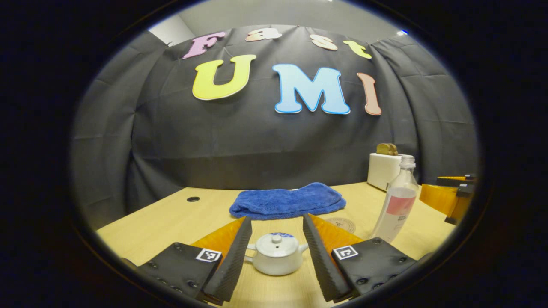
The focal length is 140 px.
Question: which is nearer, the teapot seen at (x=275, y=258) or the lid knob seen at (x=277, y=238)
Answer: I'd say the teapot.

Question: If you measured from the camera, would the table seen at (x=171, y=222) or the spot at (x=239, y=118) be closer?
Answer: Going with the table seen at (x=171, y=222).

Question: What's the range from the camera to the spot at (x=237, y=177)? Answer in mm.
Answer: 622 mm, roughly.

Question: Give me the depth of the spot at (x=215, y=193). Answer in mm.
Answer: Around 569 mm.

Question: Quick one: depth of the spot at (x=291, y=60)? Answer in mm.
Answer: It's about 584 mm away.

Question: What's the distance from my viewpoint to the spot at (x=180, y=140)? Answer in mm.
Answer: About 571 mm from the camera.

